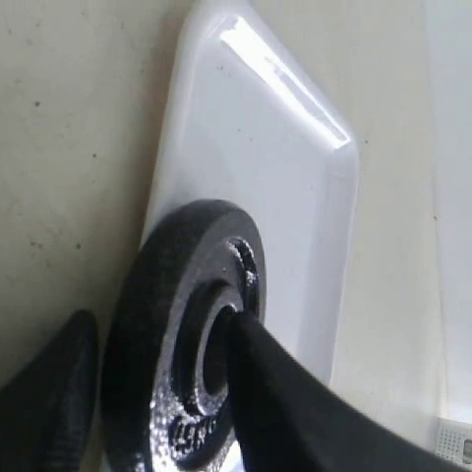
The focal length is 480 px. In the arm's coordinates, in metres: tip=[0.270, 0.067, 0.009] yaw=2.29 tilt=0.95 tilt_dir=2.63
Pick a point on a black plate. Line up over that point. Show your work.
Black plate: pixel (174, 383)
Going straight down, the gripper lands at: (162, 341)
Gap right in the picture ≈ 0.009 m
Gap up in the picture ≈ -0.015 m
Picture right, in the arm's axes = (cos(yaw), sin(yaw)) = (cos(2.29), sin(2.29)) = (-0.659, 0.752)
Picture up, in the arm's axes = (-sin(yaw), cos(yaw)) = (-0.752, -0.659)
Move = gap right · picture right + gap up · picture up = 0.009 · (-0.659, 0.752) + (-0.015) · (-0.752, -0.659) = (0.005, 0.017) m
Goal = tip + move = (0.270, 0.067) + (0.005, 0.017) = (0.275, 0.084) m
Distance to move = √(0.005² + 0.017²) = 0.018 m
Lined up before the move (within 0.02 m)? 0.018 < 0.02, so yes
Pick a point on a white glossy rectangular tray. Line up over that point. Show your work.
White glossy rectangular tray: pixel (272, 166)
Going straight down, the gripper lands at: (162, 341)
Gap right in the picture ≈ 0.119 m
Gap up in the picture ≈ 0.048 m
Picture right, in the arm's axes = (cos(yaw), sin(yaw)) = (cos(2.29), sin(2.29)) = (-0.659, 0.752)
Picture up, in the arm's axes = (-sin(yaw), cos(yaw)) = (-0.752, -0.659)
Move = gap right · picture right + gap up · picture up = 0.119 · (-0.659, 0.752) + 0.048 · (-0.752, -0.659) = (-0.115, 0.058) m
Goal = tip + move = (0.270, 0.067) + (-0.115, 0.058) = (0.155, 0.125) m
Distance to move = √((-0.115)² + 0.058²) = 0.129 m
Lined up before the move (within 0.02 m)? 0.129 ≥ 0.02, so no
